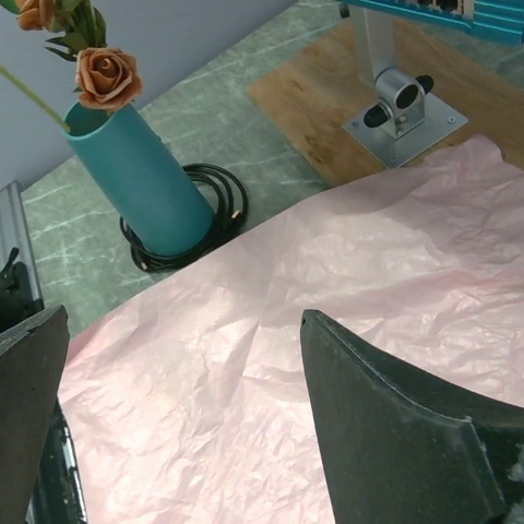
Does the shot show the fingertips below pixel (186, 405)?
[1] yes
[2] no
2
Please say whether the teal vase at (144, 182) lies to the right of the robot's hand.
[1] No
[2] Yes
1
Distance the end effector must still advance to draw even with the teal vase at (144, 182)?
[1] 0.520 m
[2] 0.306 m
2
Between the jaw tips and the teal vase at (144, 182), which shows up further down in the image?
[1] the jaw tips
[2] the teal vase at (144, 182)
1
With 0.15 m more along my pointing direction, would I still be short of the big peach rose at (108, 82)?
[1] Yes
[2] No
1
